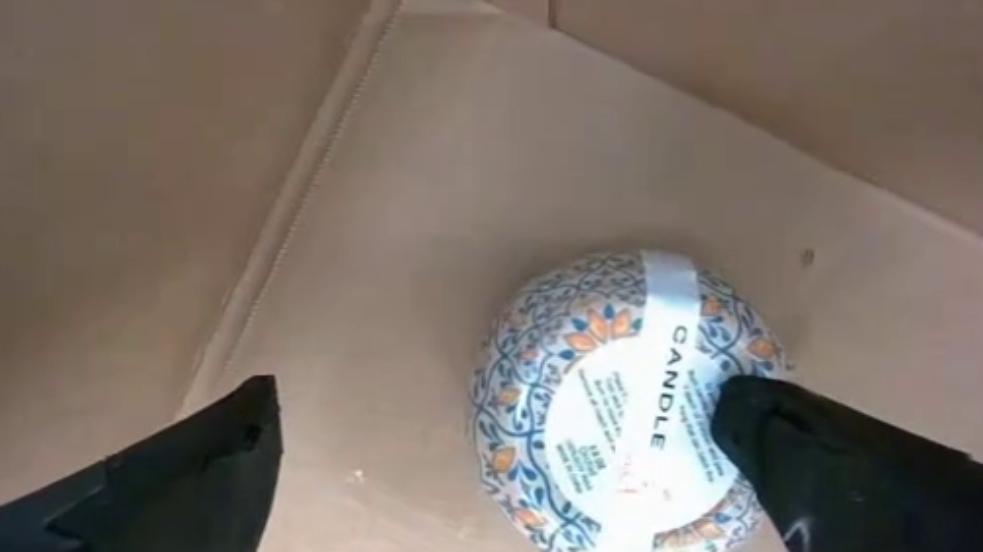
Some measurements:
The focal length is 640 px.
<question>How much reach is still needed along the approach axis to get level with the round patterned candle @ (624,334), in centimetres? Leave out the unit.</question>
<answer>1.4</answer>
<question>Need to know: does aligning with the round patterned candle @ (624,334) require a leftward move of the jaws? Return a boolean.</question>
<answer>false</answer>
